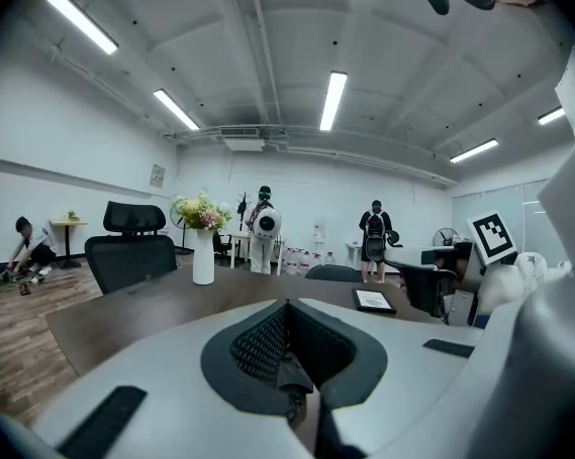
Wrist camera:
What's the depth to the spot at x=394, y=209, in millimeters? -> 3384
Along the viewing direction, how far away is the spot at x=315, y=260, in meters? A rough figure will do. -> 2.97
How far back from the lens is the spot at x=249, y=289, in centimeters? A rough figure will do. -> 61
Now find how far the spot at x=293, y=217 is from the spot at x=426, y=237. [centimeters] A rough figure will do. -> 367
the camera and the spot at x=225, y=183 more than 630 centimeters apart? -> nope
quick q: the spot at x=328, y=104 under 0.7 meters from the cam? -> nope
